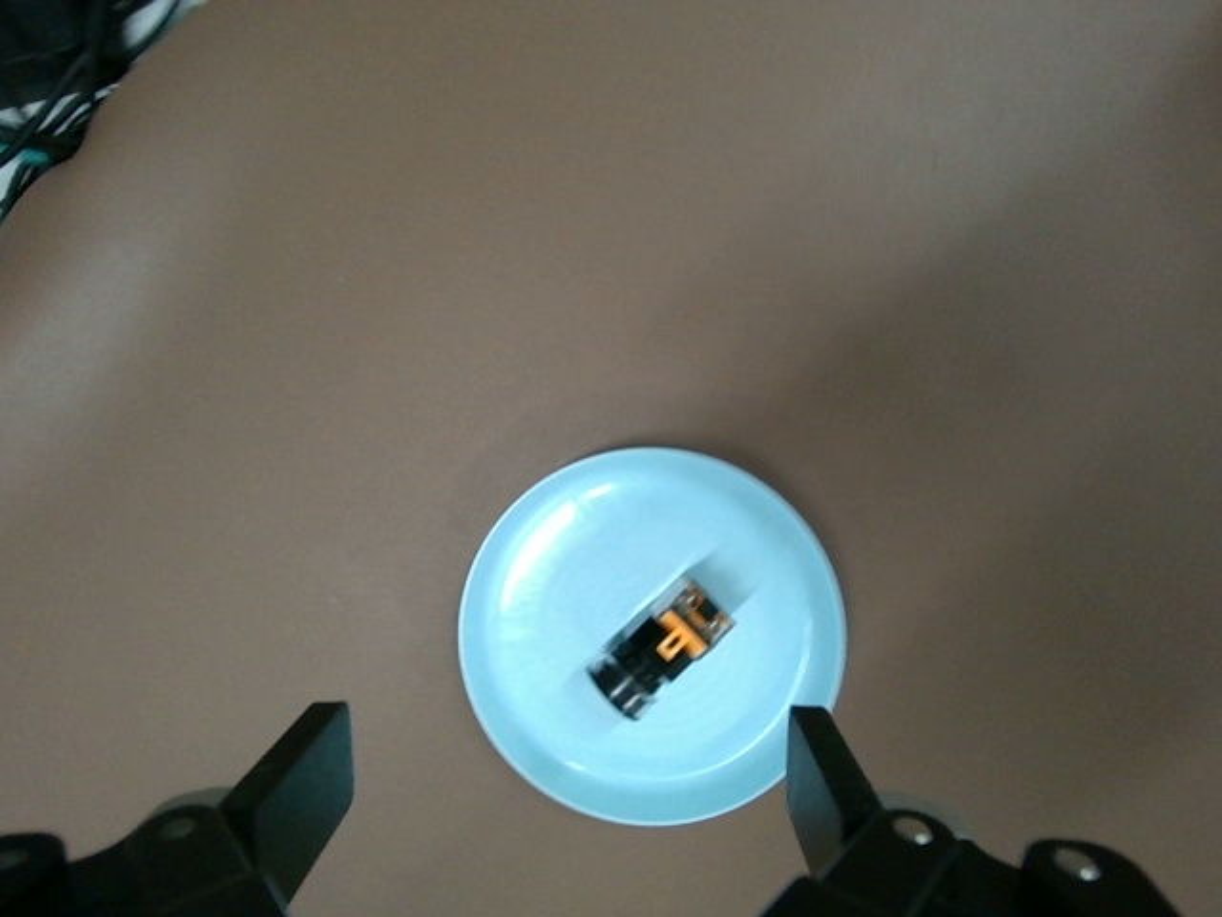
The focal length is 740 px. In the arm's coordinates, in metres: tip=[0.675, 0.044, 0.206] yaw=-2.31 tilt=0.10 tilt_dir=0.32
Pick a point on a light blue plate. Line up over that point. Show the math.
Light blue plate: at (596, 539)
Going straight down, the gripper lands at: (632, 576)
Error right in the image ≈ -0.018 m
Error up in the image ≈ 0.019 m
Image right, in the arm's axes = (cos(yaw), sin(yaw)) = (cos(-2.31), sin(-2.31)) = (-0.674, -0.739)
Image up, in the arm's axes = (-sin(yaw), cos(yaw)) = (0.739, -0.674)
Move = error right × image right + error up × image up = -0.018 × (-0.674, -0.739) + 0.019 × (0.739, -0.674) = (0.026, 0.000) m
New position = tip + move = (0.675, 0.044) + (0.026, 0.000) = (0.701, 0.044) m
Length of the move = √(0.026² + 0.000²) = 0.026 m
Lined up to begin with (within 0.02 m)? 0.026 ≥ 0.02, so no
